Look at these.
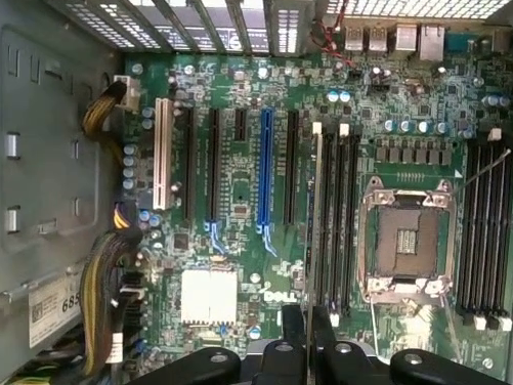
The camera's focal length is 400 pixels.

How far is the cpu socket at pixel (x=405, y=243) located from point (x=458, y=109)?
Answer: 11.4 cm
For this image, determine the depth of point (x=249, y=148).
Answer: 32.2 cm
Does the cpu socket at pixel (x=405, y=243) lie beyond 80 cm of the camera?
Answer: No
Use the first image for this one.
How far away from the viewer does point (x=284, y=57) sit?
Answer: 31.7 cm
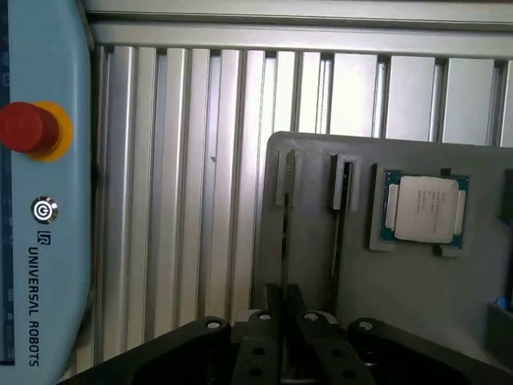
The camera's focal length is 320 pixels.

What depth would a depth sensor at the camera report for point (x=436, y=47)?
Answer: 21.9 cm
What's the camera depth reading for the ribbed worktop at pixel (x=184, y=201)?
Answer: 23.3 cm
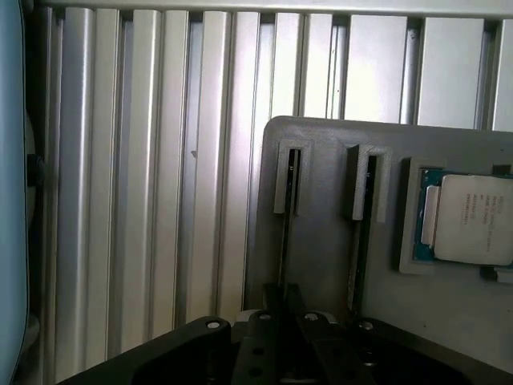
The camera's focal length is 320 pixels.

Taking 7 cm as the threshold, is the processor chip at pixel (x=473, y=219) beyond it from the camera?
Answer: Yes
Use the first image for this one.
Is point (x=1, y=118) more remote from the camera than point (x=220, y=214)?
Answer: No
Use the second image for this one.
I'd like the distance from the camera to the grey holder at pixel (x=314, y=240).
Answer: 22.3 cm
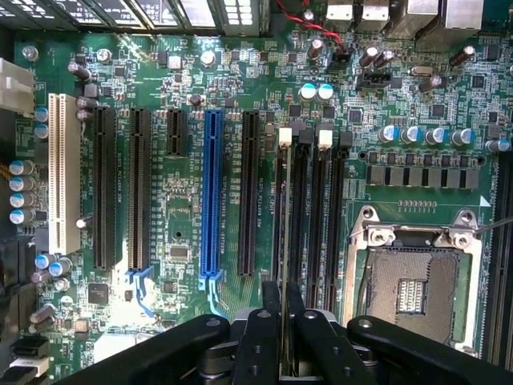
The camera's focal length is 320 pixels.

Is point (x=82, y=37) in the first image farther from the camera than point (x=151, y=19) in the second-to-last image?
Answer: Yes
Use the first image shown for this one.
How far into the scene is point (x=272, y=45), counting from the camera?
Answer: 28.8 cm
